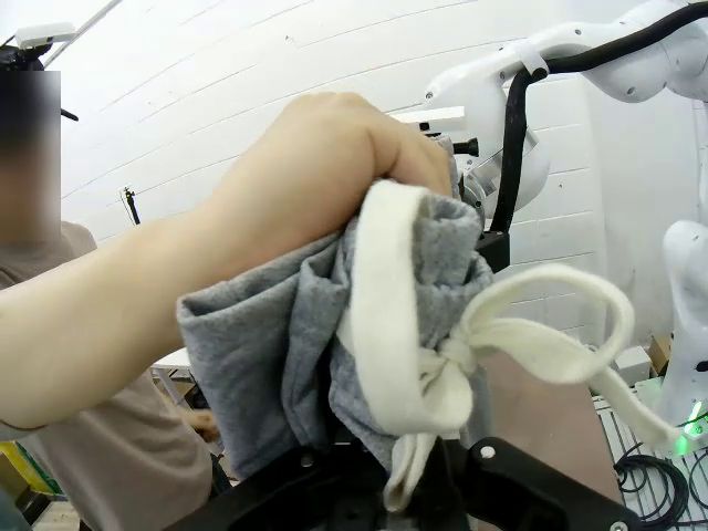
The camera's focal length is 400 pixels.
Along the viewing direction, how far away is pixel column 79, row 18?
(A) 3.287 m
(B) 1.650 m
(B) 1.650 m
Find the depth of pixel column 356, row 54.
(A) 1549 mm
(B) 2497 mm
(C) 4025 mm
(A) 1549 mm
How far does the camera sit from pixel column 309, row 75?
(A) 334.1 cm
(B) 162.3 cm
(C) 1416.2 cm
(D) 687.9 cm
(B) 162.3 cm
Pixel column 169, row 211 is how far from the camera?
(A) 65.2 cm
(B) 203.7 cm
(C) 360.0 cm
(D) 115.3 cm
(B) 203.7 cm
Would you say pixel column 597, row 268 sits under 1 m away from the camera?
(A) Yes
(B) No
(B) No
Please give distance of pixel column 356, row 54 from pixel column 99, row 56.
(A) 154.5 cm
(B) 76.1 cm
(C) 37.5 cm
(A) 154.5 cm
